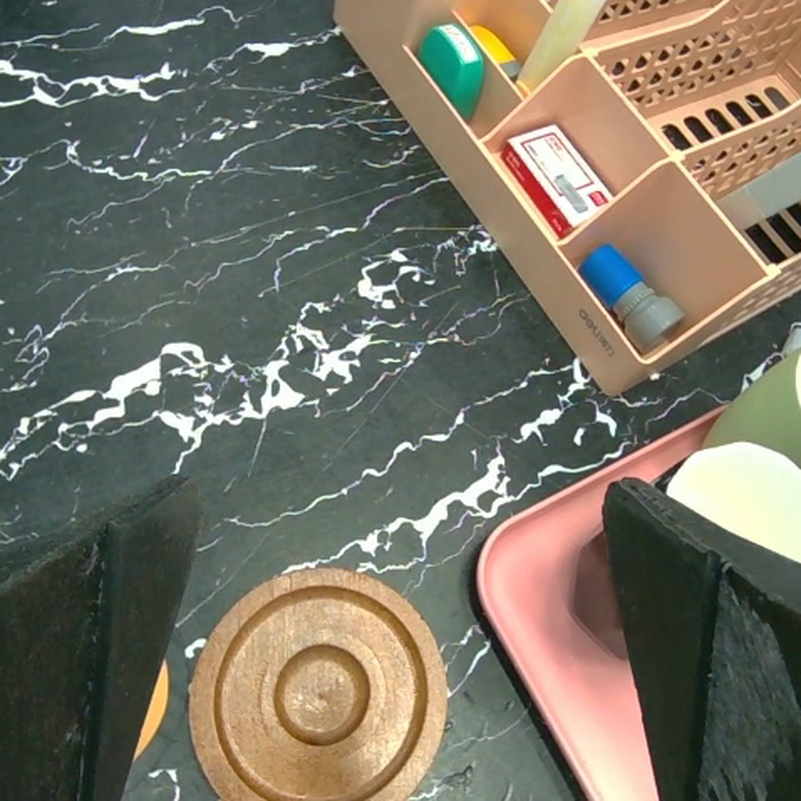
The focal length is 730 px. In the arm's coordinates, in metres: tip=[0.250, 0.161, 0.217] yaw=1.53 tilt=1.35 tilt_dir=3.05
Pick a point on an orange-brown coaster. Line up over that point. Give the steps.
Orange-brown coaster: pixel (317, 696)
Going straight down, the gripper lands at: (316, 645)
Gap right in the image ≈ 0.002 m
Gap up in the image ≈ -0.021 m
Image right, in the arm's axes = (cos(yaw), sin(yaw)) = (cos(1.53), sin(1.53)) = (0.041, 0.999)
Image up, in the arm's axes = (-sin(yaw), cos(yaw)) = (-0.999, 0.041)
Move = gap right * image right + gap up * image up = 0.002 * (0.041, 0.999) + (-0.021) * (-0.999, 0.041) = (0.021, 0.001) m
Target = tip + move = (0.250, 0.161) + (0.021, 0.001) = (0.271, 0.162) m
Length of the move = sqrt(0.021^2 + 0.001^2) = 0.021 m
Lined up to begin with (within 0.02 m)? 0.021 >= 0.02, so no
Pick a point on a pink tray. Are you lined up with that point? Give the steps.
Pink tray: pixel (545, 575)
Going straight down, the gripper lands at: (316, 645)
Gap right in the image ≈ 0.112 m
Gap up in the image ≈ 0.037 m
Image right, in the arm's axes = (cos(yaw), sin(yaw)) = (cos(1.53), sin(1.53)) = (0.041, 0.999)
Image up, in the arm's axes = (-sin(yaw), cos(yaw)) = (-0.999, 0.041)
Move = gap right * image right + gap up * image up = 0.112 * (0.041, 0.999) + 0.037 * (-0.999, 0.041) = (-0.032, 0.113) m
Target = tip + move = (0.250, 0.161) + (-0.032, 0.113) = (0.218, 0.274) m
Length of the move = sqrt((-0.032)^2 + 0.113^2) = 0.117 m
Lined up (within 0.02 m)? 0.117 >= 0.02, so no
